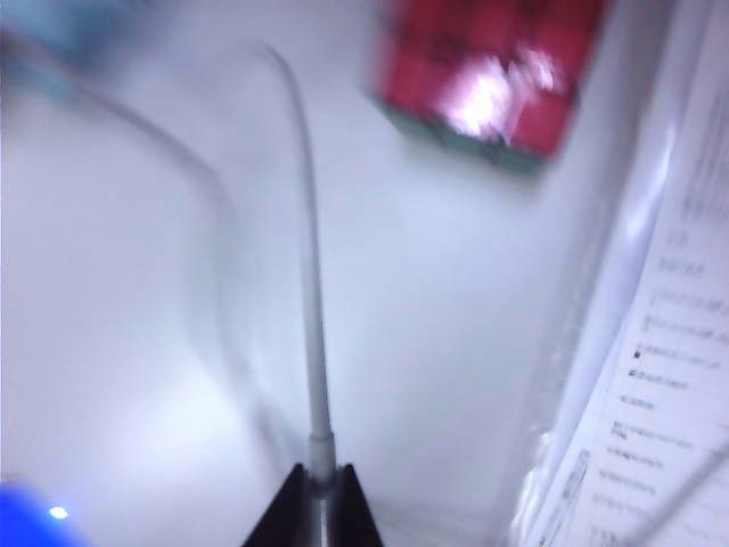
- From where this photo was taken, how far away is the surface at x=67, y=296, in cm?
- 26.0 centimetres
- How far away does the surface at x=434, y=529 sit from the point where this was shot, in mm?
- 230 millimetres
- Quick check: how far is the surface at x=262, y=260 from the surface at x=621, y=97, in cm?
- 15.9 centimetres
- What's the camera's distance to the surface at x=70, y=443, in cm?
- 27.1 centimetres
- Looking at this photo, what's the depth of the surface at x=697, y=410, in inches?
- 7.6 inches
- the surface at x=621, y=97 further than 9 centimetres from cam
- Yep
